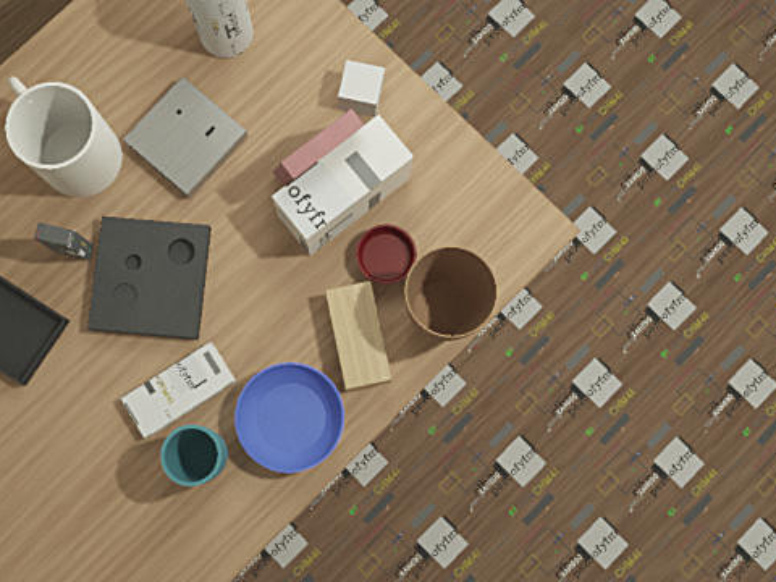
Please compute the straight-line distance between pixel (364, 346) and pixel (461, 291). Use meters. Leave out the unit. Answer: 0.111
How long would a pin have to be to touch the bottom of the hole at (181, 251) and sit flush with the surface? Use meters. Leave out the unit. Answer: 0.010
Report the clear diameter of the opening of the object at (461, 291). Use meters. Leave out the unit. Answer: 0.077
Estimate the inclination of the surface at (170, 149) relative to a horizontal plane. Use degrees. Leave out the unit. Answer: 0
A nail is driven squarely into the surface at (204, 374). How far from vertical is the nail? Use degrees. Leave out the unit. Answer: 0
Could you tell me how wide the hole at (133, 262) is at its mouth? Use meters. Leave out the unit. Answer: 0.015
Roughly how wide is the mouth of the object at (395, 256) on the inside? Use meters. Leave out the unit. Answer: 0.053
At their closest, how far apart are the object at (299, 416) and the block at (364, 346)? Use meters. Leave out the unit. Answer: 0.007
